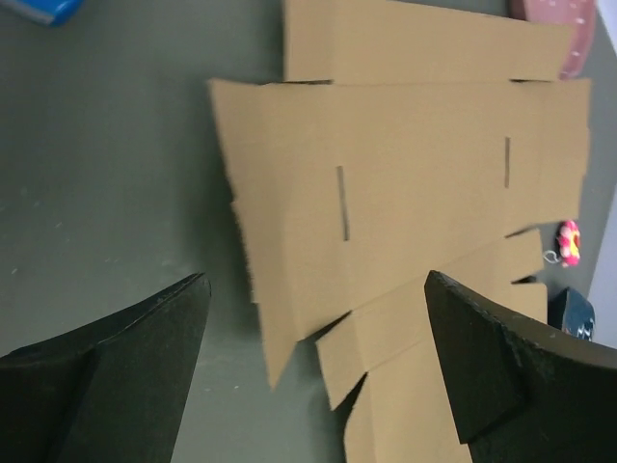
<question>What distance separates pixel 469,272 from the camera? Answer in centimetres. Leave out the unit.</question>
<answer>42.4</answer>
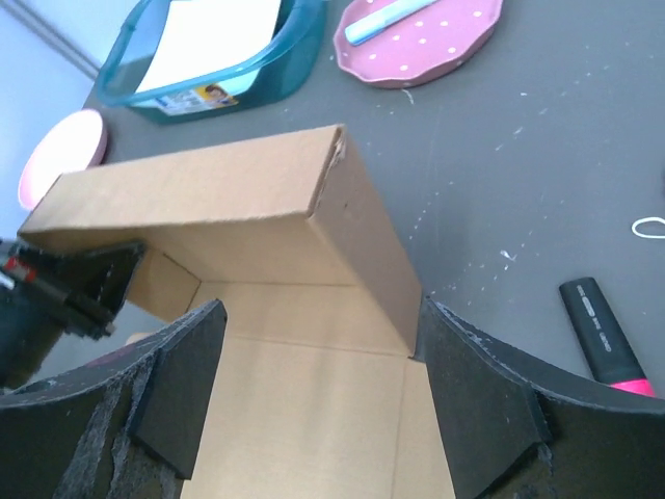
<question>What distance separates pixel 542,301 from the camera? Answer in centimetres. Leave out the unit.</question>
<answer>30.2</answer>
